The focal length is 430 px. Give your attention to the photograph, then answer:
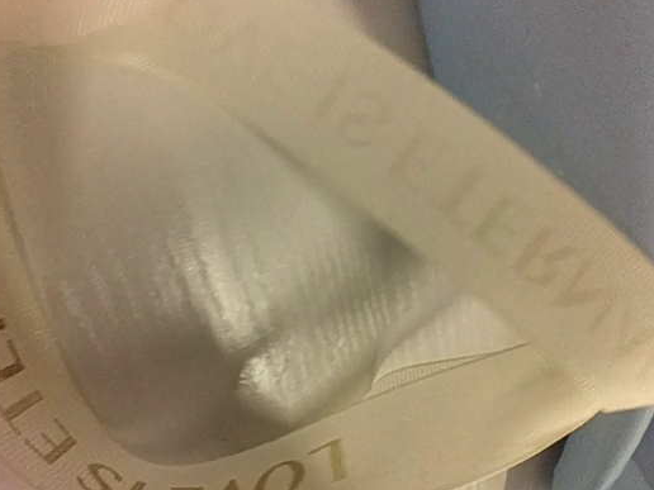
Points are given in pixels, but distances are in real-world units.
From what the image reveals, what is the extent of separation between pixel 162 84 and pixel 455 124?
63 millimetres

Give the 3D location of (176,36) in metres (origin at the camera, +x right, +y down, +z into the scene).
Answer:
(-0.030, -0.042, 0.076)

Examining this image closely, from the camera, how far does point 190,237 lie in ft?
0.27

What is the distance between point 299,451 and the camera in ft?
0.29

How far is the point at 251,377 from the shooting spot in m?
0.09

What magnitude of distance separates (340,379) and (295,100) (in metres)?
0.07

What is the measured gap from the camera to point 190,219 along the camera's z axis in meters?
0.08

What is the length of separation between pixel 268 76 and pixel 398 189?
0.04 metres

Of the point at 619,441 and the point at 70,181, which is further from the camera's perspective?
the point at 619,441

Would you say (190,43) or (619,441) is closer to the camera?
(190,43)

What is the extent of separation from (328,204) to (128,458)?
0.243ft

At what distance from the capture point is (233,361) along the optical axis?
91 millimetres

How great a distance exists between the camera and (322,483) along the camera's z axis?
78 mm

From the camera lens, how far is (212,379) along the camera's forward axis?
89 mm

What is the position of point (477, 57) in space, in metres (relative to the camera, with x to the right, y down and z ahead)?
(0.035, -0.044, 0.090)

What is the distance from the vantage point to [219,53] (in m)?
0.08

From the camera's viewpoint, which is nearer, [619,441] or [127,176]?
[127,176]

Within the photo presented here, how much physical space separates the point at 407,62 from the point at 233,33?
0.133 ft

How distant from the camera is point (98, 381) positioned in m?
0.08

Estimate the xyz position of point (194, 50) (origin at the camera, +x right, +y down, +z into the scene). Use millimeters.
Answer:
(-26, -39, 78)

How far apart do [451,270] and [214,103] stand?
0.221 feet
